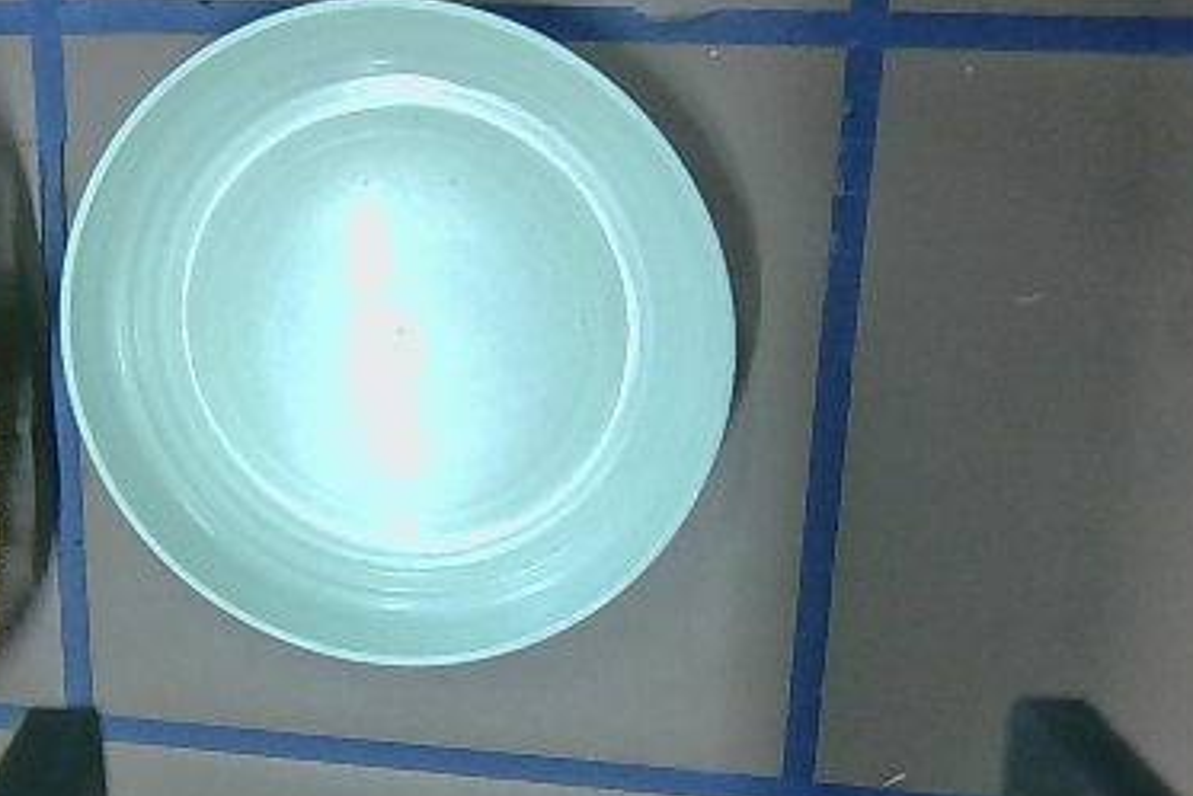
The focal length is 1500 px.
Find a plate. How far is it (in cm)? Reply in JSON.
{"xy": [401, 343], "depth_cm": 44.9}
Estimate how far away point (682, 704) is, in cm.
47.3
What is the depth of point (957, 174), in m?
0.42
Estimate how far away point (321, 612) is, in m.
0.46
